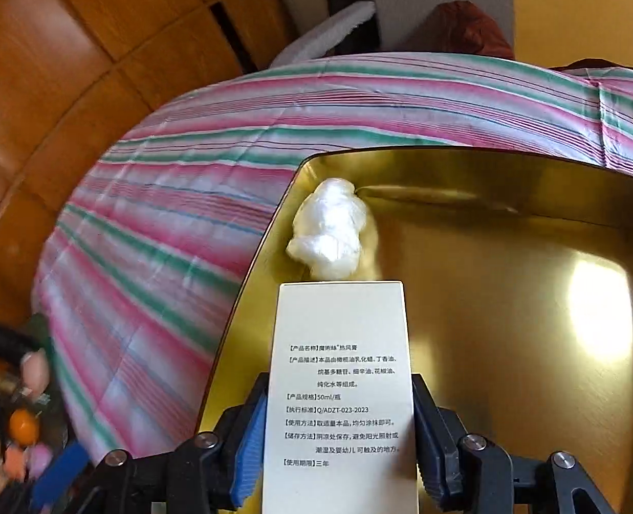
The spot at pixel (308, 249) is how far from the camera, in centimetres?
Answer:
18.0 centimetres from the camera.
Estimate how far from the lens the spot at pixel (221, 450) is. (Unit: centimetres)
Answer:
Looks like 6.9 centimetres.
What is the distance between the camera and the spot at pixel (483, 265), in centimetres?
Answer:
Somewhere near 17.7 centimetres.
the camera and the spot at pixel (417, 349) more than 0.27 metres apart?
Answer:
No.
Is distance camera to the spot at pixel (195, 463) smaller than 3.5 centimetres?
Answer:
No.
